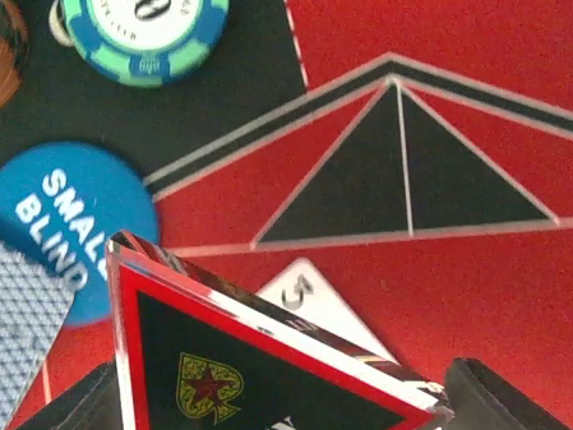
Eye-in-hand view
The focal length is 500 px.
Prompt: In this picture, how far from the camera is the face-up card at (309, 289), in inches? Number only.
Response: 5.3

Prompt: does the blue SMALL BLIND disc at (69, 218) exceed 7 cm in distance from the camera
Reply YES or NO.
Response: YES.

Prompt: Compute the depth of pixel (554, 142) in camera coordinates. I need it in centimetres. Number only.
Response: 13.5

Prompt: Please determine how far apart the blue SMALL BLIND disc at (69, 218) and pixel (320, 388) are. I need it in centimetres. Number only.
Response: 8.3

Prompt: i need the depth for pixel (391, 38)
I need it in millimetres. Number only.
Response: 133

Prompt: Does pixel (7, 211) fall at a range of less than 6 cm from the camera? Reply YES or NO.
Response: NO.

